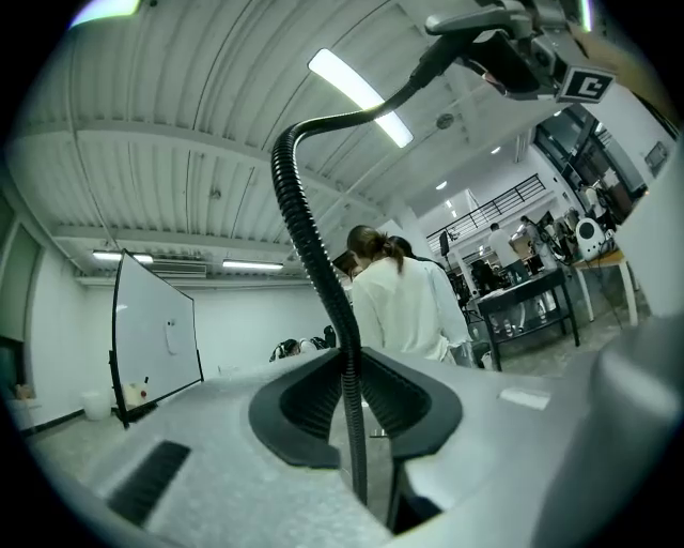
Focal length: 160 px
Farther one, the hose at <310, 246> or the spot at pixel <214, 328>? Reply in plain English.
For the hose at <310, 246> versus the spot at pixel <214, 328>, the deeper object is the spot at pixel <214, 328>.
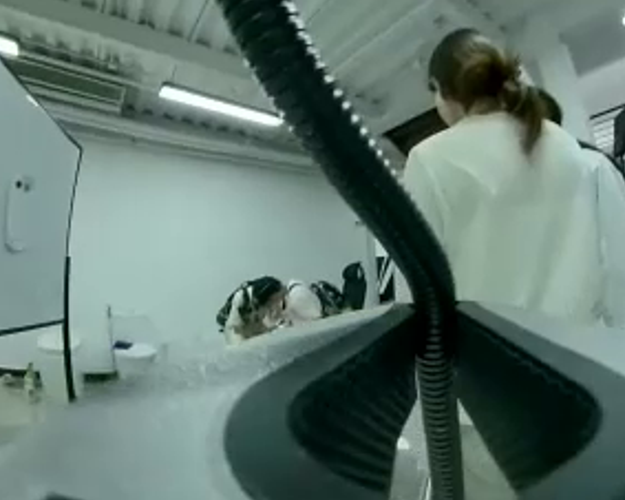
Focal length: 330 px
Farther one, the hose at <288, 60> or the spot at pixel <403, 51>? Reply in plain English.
For the hose at <288, 60> versus the spot at pixel <403, 51>, the deeper object is the spot at pixel <403, 51>.
